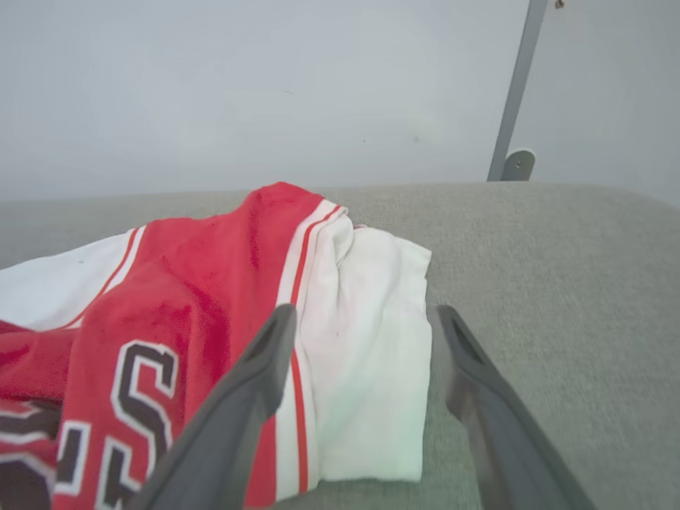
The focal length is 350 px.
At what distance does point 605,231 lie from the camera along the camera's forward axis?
0.807ft

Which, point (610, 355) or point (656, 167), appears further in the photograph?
point (656, 167)

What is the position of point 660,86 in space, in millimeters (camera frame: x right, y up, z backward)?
(387, 206, -401)

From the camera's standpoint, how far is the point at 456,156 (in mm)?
447

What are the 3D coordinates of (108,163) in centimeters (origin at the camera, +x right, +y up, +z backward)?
(-31.4, 12.4, -50.0)

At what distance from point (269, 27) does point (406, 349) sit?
352mm

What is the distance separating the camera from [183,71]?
1.338 ft

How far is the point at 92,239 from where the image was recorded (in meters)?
0.294

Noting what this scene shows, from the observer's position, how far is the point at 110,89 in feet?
1.411

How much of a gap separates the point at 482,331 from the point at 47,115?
0.561m

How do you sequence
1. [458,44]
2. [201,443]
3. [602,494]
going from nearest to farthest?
[201,443]
[602,494]
[458,44]

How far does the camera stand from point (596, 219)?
10.13 inches

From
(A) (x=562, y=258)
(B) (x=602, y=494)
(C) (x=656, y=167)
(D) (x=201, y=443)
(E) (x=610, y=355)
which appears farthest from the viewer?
(C) (x=656, y=167)

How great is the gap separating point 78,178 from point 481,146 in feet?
1.812

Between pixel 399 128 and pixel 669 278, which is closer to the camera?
pixel 669 278

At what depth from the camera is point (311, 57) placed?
385 mm

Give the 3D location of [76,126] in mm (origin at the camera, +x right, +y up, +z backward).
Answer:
(-332, 162, -466)

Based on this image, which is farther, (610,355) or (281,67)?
(281,67)

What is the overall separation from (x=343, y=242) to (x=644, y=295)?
0.620 ft

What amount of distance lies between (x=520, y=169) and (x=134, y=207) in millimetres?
486

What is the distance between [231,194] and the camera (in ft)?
1.108

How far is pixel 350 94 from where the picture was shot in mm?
408

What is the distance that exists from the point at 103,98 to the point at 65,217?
0.187 m
